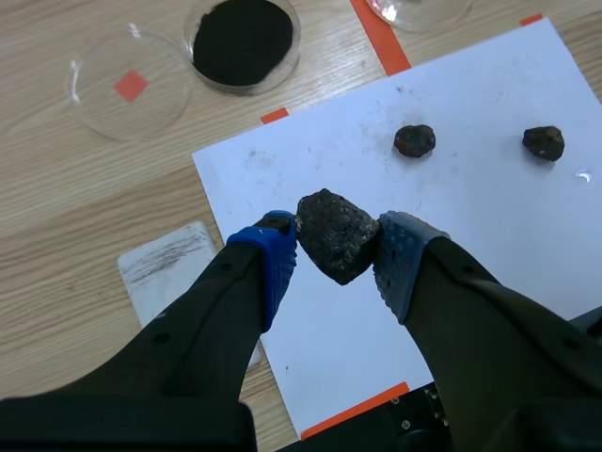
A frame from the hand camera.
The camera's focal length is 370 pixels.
How wide does the hand have to open to take the empty petri dish? Reply in plain English. Just about 9.2cm.
The mineral is how far from the camera? Reply in plain English. Somewhere near 13.8cm.
Measure the white sheet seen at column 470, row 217 to the empty petri dish seen at column 126, row 85, straight line. Reply in plain English. roughly 27.3cm
What is the depth value of the white sheet? Reply in plain English. It's about 25.4cm away.
